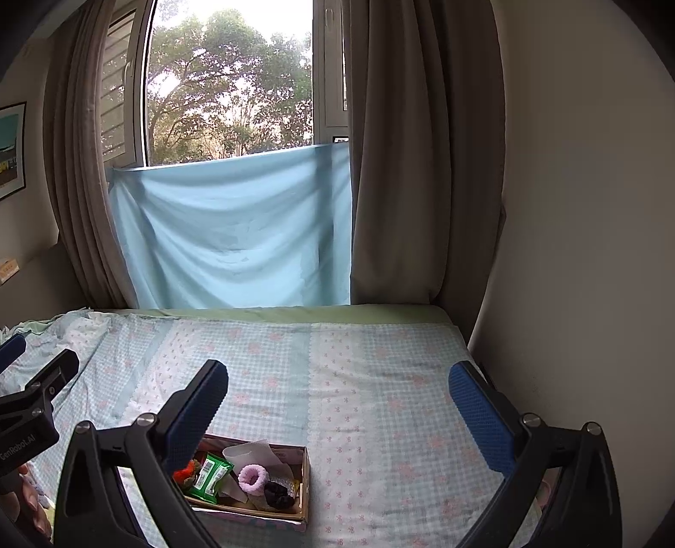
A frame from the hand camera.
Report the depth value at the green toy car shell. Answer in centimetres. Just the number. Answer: can't see any green toy car shell
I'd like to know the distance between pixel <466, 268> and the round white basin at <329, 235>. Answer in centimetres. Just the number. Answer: no round white basin visible
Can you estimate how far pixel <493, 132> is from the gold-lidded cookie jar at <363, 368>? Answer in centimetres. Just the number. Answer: can't see any gold-lidded cookie jar
